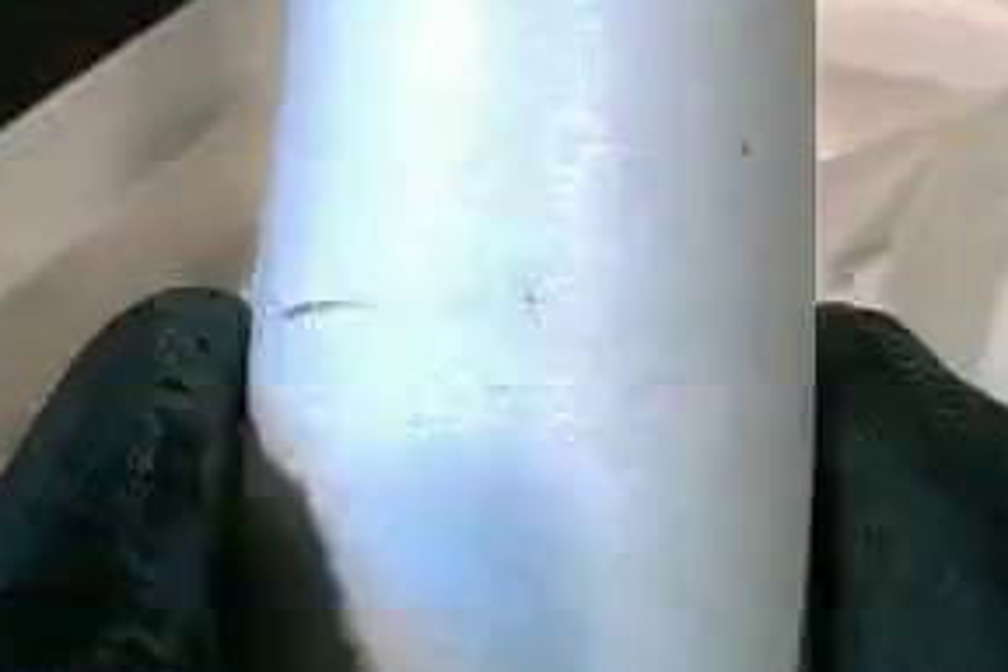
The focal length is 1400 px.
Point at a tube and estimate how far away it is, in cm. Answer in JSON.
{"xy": [533, 351], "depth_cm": 8.4}
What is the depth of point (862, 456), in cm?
8.7
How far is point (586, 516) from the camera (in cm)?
8.2
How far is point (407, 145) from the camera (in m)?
0.09
